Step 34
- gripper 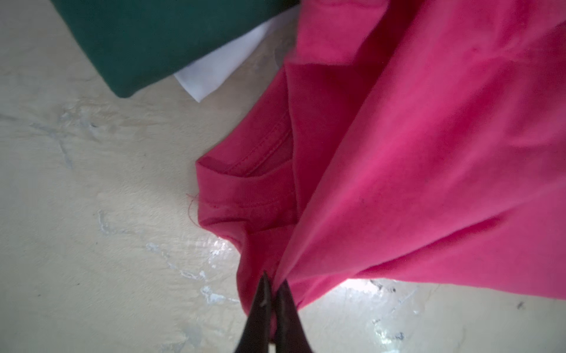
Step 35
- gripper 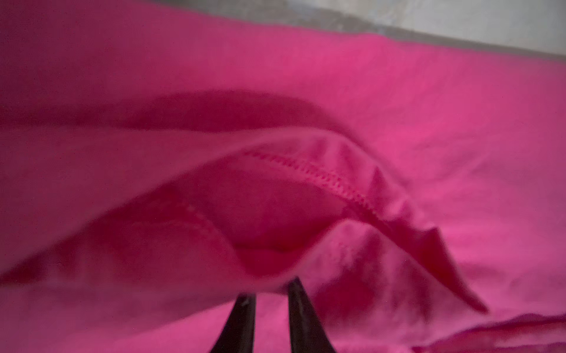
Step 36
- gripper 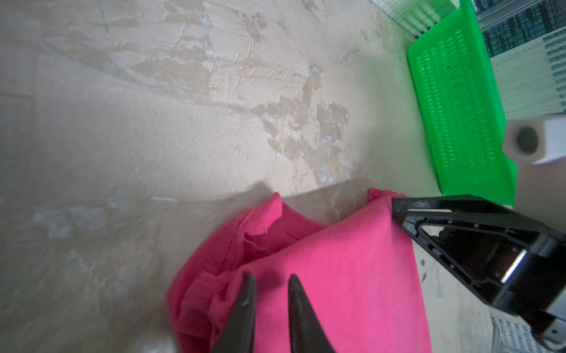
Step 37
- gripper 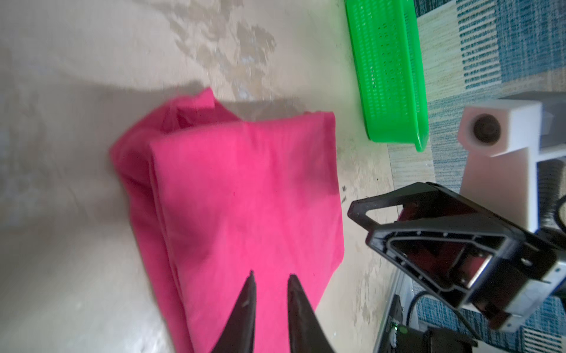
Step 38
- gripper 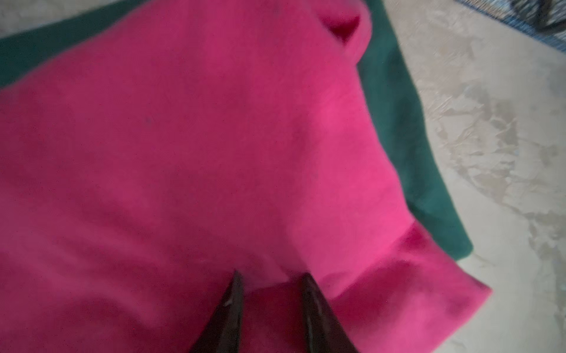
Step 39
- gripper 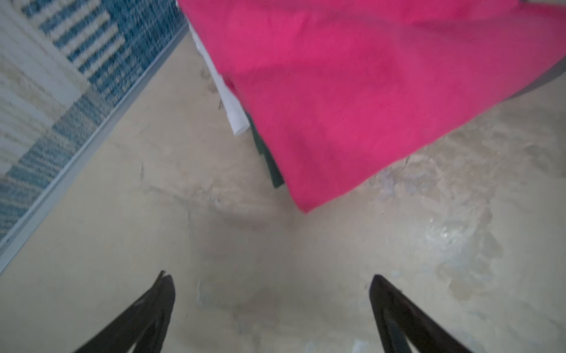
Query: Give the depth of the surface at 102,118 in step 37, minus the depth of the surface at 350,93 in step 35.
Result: 26 mm
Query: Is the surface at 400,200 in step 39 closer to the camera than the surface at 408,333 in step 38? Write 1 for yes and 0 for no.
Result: 0
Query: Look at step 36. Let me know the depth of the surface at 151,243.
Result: about 97 mm
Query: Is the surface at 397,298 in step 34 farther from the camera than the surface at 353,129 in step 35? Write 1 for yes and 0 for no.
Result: 1
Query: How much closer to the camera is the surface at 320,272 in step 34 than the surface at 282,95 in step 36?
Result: 57 mm
